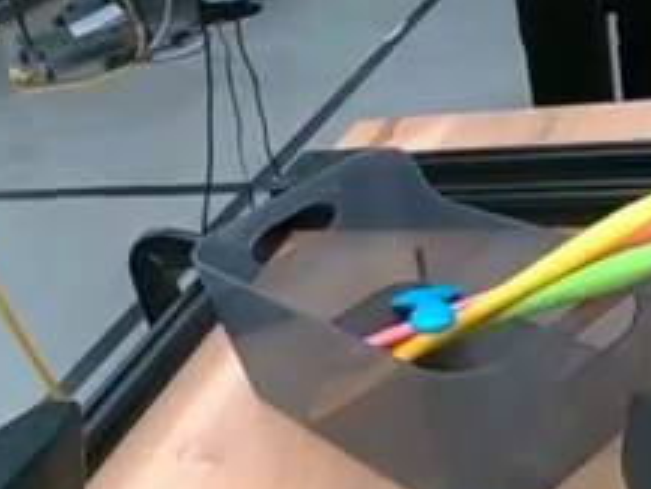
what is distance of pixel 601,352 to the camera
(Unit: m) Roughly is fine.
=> 0.4 m
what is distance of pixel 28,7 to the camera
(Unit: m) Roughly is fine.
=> 5.3 m
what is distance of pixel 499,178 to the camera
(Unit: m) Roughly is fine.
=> 0.6 m
